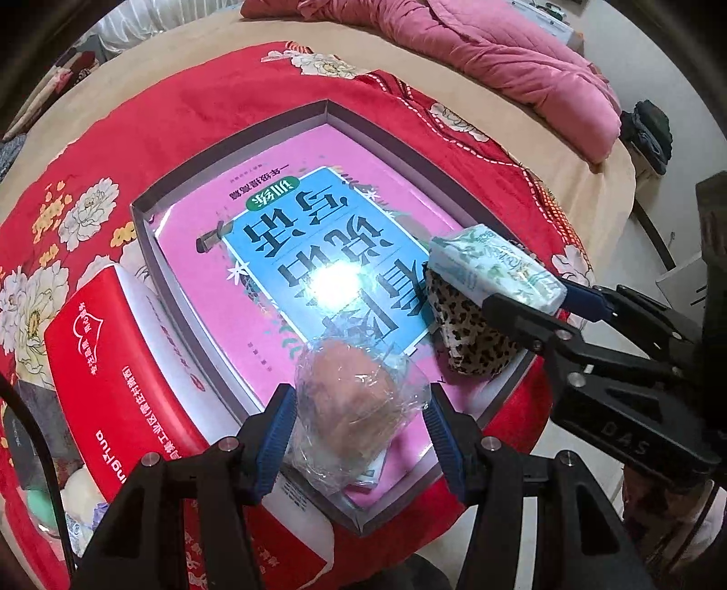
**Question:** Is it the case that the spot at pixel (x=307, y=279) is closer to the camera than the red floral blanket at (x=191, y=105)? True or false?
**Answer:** true

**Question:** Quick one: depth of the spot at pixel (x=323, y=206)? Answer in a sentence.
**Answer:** The distance from the camera to the spot at pixel (x=323, y=206) is 21.4 centimeters.

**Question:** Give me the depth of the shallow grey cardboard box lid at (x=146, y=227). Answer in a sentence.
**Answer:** The distance between the lens and the shallow grey cardboard box lid at (x=146, y=227) is 17.7 centimeters.

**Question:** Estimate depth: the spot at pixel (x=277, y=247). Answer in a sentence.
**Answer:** Relative to the camera, the spot at pixel (x=277, y=247) sits at a depth of 19.8 centimeters.

